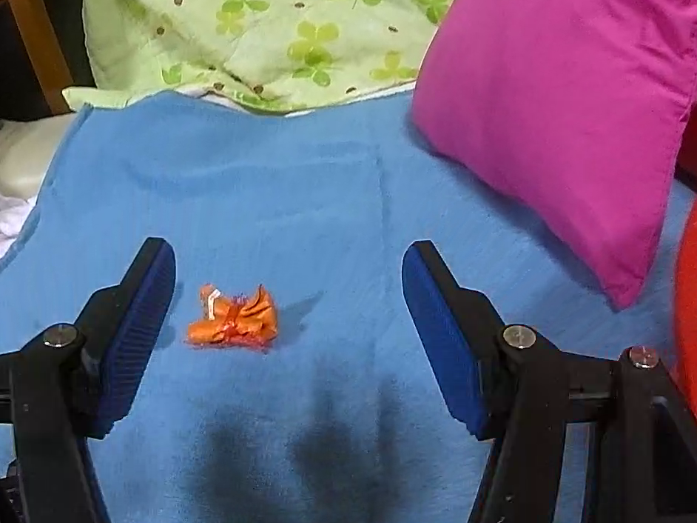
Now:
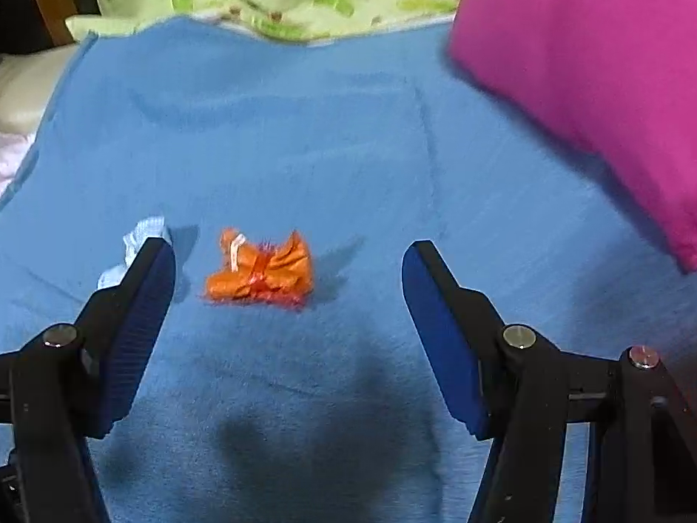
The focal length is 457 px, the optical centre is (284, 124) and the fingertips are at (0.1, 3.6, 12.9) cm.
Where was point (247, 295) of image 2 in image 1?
[221, 340]
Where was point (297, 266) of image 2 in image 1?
[264, 315]
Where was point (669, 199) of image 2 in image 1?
[595, 247]
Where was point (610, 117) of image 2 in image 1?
[537, 177]
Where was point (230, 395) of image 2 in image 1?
[207, 421]
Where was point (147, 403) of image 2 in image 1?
[138, 432]
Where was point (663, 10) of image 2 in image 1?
[577, 80]
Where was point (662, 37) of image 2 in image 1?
[579, 103]
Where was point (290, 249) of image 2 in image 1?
[257, 300]
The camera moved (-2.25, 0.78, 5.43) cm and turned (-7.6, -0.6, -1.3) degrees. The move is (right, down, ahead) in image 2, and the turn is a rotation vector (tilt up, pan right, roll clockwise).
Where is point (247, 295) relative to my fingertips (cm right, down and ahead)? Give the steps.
Match in image 1: (221, 340)
Lens distortion: too large to triangulate
Depth ≈ 28.0 cm
Right of the camera ≈ -2.4 cm
Down from the camera ≈ 11.1 cm
Offset = (right, down, depth) - fingertips = (-2.4, 11.1, 28.0) - (0.1, 3.6, 12.9) = (-2.5, 7.5, 15.1) cm
Would the fingertips close on that exact spot? no
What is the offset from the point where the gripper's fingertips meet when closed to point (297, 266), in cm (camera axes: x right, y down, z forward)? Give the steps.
Match in image 1: (264, 315)
Lens distortion: too large to triangulate
Depth ≈ 27.5 cm
Right of the camera ≈ 0.8 cm
Down from the camera ≈ 8.9 cm
Offset = (right, down, depth) - fingertips = (0.8, 8.9, 27.5) - (0.1, 3.6, 12.9) = (0.7, 5.3, 14.6) cm
Would the fingertips close on that exact spot? no
